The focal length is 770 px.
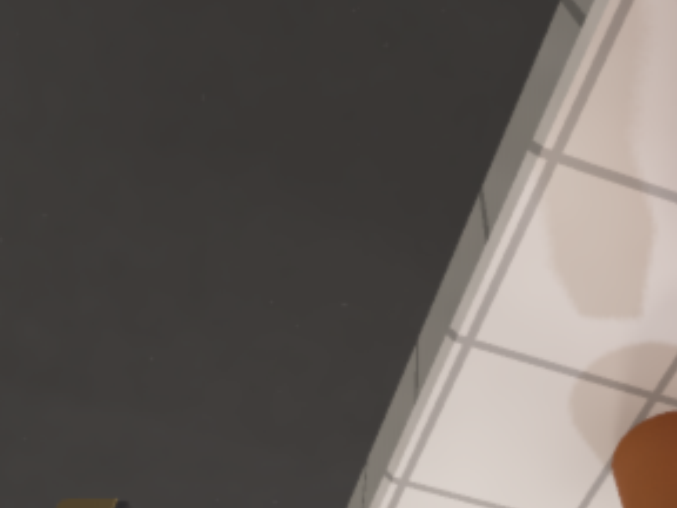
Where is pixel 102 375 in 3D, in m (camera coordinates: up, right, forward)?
(-0.174, -0.335, 1.118)

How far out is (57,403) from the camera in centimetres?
115.2

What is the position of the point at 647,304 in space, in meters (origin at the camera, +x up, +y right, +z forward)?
(-0.011, 0.066, 0.159)

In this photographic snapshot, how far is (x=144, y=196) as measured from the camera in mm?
974

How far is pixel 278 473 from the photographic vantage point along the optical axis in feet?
3.87

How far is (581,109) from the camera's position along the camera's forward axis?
14.1 cm

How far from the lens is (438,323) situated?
0.18m

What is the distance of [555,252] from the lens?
0.510 feet

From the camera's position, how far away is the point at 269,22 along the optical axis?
856 mm

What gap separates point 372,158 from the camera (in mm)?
918

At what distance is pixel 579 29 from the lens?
0.14 m

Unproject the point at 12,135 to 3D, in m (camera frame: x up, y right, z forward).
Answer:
(0.139, -0.382, 0.954)
